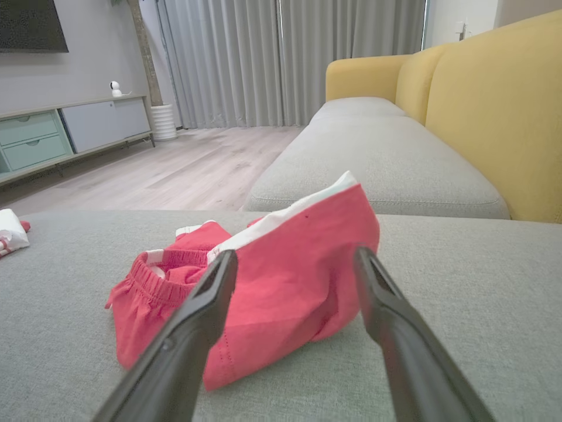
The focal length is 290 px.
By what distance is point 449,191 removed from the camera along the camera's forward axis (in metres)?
0.562

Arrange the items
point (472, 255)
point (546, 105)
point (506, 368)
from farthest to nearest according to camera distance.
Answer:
1. point (546, 105)
2. point (472, 255)
3. point (506, 368)

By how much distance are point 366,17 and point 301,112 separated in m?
1.181

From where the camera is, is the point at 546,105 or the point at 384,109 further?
the point at 384,109

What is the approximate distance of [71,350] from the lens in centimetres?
22.5

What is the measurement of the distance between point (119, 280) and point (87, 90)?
3.024 metres

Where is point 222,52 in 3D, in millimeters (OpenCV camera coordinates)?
(-696, -1893, 3627)

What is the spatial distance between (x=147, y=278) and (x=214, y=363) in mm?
85

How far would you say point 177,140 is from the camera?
327.7cm

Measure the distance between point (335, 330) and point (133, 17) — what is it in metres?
3.711

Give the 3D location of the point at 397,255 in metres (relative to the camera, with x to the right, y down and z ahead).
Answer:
(0.127, 0.048, 0.306)

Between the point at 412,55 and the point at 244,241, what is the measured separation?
8.241 feet

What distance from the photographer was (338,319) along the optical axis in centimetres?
19.3

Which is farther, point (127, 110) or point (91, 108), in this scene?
point (127, 110)

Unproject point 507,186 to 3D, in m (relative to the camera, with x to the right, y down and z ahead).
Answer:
(0.476, -0.052, 0.586)

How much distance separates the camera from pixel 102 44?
2.791 metres

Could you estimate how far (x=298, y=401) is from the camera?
0.172 m

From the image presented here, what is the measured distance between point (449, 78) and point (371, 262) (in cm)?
127.8

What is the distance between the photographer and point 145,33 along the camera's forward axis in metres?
3.073

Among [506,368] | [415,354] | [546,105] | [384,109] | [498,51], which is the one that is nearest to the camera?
[415,354]

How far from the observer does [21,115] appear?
1.833m

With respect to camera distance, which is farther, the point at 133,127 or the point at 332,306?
the point at 133,127

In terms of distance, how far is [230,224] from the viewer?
417 millimetres
